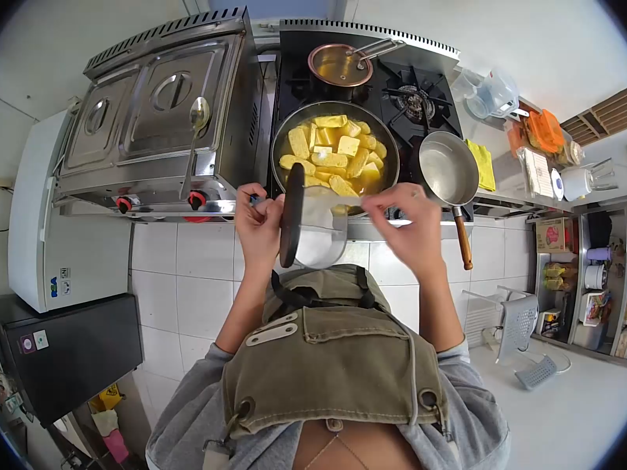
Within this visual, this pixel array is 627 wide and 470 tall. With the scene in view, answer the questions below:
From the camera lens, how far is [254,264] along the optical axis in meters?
0.316

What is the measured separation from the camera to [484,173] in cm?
67.6

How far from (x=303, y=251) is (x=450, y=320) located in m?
0.257

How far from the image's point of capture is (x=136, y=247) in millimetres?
1332

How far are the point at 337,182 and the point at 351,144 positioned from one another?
0.351ft

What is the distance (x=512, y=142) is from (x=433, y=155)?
78.6 cm

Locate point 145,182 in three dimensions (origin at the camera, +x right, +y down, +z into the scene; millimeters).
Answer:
(-488, -152, 563)

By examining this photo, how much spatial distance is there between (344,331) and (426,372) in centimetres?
10.5

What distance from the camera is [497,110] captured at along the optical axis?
63.5 centimetres

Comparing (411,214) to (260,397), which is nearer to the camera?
(260,397)

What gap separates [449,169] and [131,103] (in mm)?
854

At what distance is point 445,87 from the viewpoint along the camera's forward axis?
2.108ft

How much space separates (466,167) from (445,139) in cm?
9.9

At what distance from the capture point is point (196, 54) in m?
0.412

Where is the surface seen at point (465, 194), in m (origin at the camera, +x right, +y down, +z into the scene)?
(0.426, -0.112, 0.570)

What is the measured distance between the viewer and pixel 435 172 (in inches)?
23.55

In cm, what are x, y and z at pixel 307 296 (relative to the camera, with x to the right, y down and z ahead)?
(-1.1, 11.7, 44.5)

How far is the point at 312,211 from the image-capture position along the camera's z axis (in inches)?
15.58

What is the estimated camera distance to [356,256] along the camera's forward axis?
141.1 centimetres
